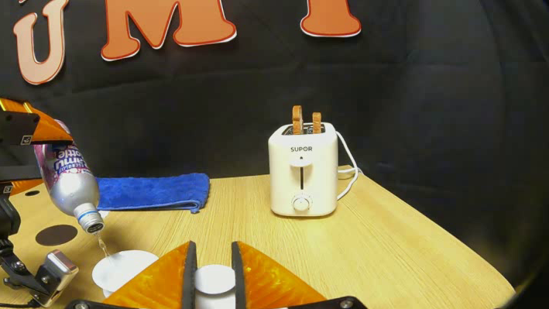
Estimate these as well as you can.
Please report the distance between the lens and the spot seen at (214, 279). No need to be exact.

Roughly 109 mm.

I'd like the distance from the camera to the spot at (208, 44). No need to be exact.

Roughly 497 mm.

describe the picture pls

A gripper camera looks across a wooden table at a bottle being tipped over a white container on the left, with a blue cloth and a white appliance behind, all against a black backdrop.

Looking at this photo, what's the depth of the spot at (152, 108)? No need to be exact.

Roughly 540 mm.

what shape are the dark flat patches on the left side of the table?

round, roughly oval from this angle

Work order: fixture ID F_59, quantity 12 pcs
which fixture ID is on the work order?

The fixture ID is F_59.

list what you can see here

A toaster with bread in it, a blue towel, a tilted bottle, a white cup or bowl, gripper parts with orange pads, a wooden tabletop, and a black backdrop with big letters.

